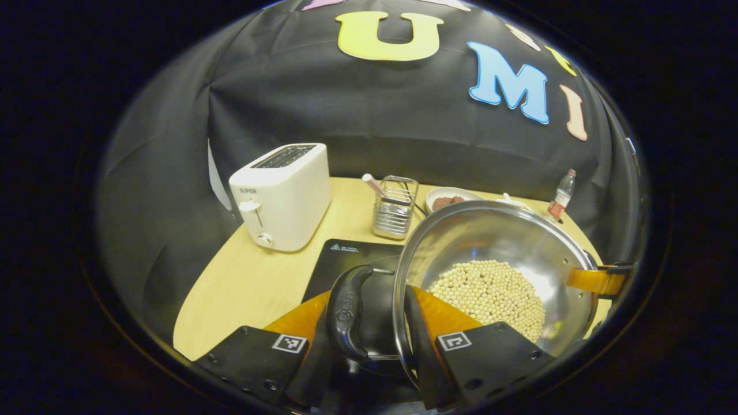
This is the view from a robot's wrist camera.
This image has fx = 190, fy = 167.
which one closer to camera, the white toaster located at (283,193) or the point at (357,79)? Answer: The white toaster located at (283,193) is closer.
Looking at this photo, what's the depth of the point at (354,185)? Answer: I'd say 595 mm.
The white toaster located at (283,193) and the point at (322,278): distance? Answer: The distance is about 160 mm.
